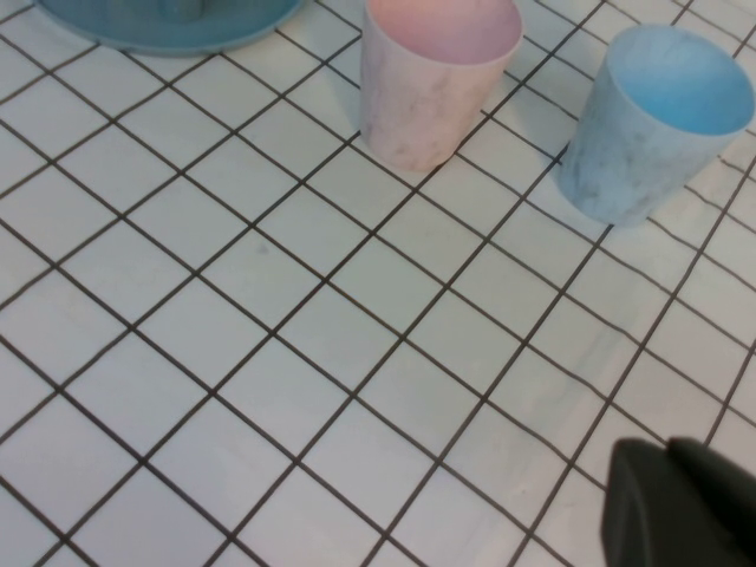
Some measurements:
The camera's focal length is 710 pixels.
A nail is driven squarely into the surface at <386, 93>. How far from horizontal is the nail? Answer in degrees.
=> 10
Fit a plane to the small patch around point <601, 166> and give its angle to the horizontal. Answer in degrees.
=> 81
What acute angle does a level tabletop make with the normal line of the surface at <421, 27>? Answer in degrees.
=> 12
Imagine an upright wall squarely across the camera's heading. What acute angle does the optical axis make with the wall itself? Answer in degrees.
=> 33
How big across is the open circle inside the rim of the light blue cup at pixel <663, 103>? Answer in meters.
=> 0.074
